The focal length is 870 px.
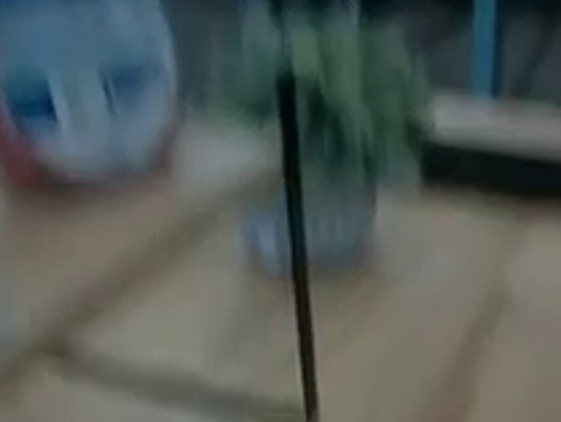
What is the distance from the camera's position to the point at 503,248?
0.567 metres

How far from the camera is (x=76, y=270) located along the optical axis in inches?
10.72

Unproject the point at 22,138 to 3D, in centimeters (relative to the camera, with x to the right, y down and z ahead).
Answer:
(-8.0, -2.2, 30.2)

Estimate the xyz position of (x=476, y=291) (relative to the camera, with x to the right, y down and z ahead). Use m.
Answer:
(0.120, 0.049, 0.520)

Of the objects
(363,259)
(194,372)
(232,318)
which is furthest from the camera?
(363,259)

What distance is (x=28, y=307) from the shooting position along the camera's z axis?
255mm

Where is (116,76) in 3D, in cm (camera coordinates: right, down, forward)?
(-5.1, -4.3, 30.7)

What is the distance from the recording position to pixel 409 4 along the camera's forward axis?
3.668 metres

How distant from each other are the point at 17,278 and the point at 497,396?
255 millimetres

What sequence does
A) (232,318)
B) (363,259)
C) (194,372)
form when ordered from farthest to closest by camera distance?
(363,259)
(232,318)
(194,372)

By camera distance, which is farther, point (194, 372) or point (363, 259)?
point (363, 259)

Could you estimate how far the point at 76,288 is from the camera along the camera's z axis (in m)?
0.262

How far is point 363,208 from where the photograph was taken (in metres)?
0.547

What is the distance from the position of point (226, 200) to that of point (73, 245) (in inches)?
2.30

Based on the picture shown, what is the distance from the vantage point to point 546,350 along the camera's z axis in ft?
1.506

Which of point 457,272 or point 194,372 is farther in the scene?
point 457,272

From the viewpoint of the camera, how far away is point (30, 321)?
0.249m

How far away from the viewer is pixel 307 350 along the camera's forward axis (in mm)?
398

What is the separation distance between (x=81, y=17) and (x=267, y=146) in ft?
0.290

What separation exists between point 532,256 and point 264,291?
175mm

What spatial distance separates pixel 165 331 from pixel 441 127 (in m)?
0.329

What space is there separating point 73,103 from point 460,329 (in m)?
0.268
